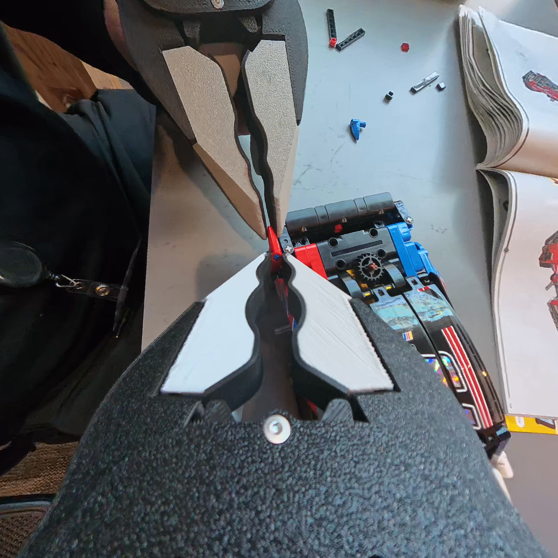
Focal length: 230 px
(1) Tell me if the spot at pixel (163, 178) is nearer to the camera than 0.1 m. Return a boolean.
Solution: False
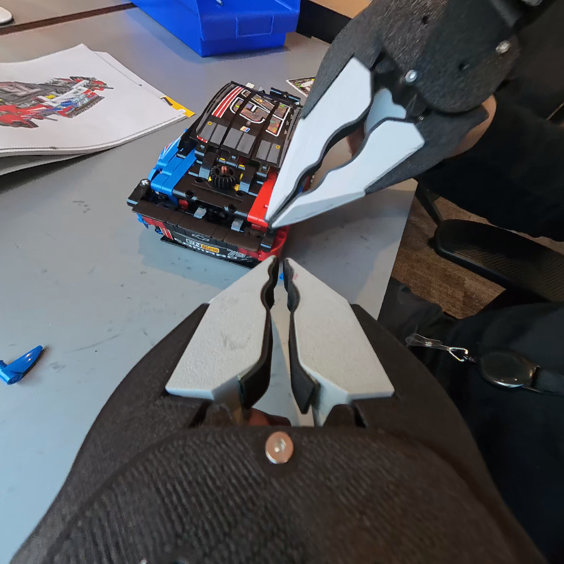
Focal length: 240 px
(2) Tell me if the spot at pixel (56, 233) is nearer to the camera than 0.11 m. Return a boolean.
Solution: False
